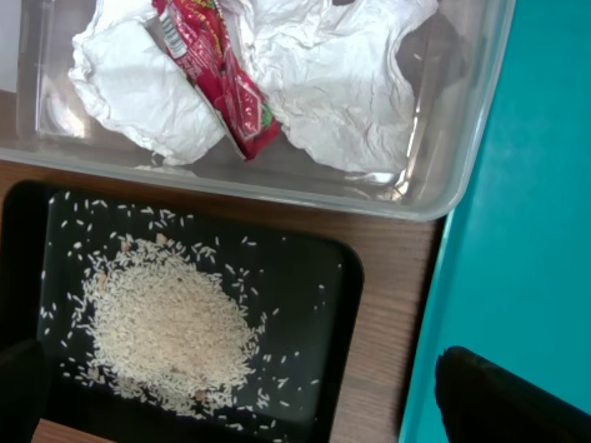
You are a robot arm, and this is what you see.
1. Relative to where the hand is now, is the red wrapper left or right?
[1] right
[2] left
2
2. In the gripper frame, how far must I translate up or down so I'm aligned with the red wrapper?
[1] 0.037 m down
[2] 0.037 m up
2
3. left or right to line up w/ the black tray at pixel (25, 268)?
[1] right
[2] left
2
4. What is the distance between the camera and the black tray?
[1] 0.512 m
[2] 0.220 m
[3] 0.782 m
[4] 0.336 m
4
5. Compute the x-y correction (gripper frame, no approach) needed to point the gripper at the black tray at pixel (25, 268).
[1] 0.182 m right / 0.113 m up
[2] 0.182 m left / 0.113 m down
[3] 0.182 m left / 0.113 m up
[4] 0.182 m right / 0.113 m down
2
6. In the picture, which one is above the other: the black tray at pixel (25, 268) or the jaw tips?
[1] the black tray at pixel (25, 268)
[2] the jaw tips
1
